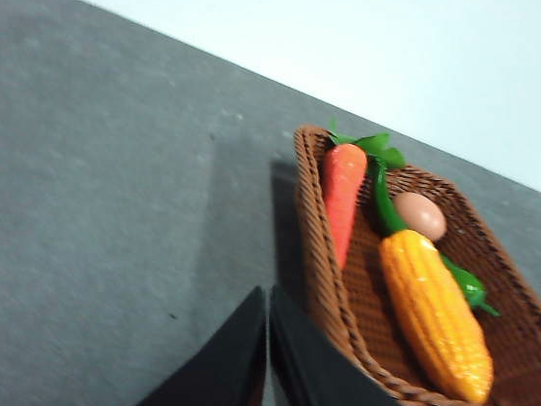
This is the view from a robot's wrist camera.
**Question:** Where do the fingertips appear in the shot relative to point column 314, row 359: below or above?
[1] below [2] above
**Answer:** 2

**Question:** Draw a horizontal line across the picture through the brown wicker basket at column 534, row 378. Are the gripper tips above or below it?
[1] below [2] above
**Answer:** 2

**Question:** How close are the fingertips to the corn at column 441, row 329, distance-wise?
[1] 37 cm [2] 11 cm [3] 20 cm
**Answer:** 3

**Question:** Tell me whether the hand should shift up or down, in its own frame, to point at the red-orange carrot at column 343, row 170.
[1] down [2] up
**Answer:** 1

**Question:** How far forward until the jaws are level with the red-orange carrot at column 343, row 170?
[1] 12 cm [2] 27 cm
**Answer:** 2

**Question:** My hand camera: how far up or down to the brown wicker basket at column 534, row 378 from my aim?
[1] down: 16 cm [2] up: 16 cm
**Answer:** 1

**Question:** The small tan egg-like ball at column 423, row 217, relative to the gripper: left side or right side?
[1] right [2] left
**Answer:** 1

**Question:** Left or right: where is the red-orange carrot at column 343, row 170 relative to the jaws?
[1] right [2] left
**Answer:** 1

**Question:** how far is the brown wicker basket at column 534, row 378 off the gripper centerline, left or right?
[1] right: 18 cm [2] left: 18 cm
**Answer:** 1

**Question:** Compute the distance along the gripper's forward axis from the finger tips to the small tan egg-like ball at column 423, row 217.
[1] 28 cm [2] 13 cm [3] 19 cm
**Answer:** 1

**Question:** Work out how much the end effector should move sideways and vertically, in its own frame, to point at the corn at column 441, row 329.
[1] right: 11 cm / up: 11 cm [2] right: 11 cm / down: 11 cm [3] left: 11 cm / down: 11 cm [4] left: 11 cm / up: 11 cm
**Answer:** 2

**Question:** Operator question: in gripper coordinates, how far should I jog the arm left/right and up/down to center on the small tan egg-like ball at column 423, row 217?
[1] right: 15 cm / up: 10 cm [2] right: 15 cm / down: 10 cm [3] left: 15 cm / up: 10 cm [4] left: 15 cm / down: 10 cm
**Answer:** 2

